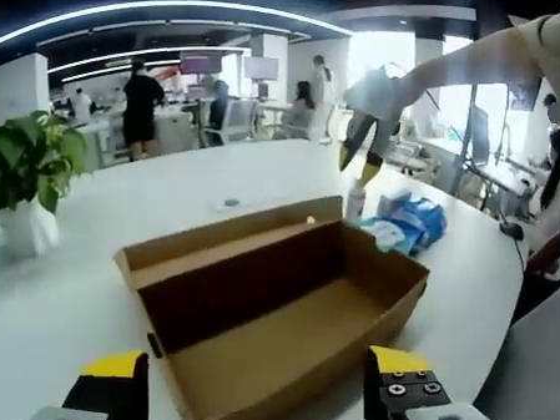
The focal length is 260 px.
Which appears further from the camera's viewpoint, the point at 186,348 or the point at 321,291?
the point at 321,291

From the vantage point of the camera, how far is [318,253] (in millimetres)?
365

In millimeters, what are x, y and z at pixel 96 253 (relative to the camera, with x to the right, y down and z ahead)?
(-339, 74, 399)

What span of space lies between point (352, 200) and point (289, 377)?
0.334m

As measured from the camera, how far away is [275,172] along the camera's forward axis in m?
0.831

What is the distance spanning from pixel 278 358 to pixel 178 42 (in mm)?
7012

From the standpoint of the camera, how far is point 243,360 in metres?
0.249

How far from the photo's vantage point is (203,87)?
3.008 meters

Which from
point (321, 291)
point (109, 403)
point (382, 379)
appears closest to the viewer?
point (109, 403)

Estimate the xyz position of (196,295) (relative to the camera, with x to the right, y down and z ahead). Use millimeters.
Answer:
(-90, 93, 265)

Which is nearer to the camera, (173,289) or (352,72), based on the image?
(173,289)

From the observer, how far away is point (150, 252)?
36.5 centimetres

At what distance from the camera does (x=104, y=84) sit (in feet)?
15.555

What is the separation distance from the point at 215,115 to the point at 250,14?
3.343 meters

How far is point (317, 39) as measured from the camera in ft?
17.517

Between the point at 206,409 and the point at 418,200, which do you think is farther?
the point at 418,200

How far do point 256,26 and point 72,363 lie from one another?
630.6 cm

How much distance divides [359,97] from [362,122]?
0.257 ft

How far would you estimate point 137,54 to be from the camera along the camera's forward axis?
191.73 inches

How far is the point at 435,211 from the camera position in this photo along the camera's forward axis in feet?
1.690

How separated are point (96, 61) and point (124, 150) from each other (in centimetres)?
420.0

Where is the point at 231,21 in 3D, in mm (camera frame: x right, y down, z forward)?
(-902, -4011, 4457)

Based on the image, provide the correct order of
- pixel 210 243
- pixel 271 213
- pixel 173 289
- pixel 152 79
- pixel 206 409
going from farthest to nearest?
pixel 152 79
pixel 271 213
pixel 210 243
pixel 173 289
pixel 206 409
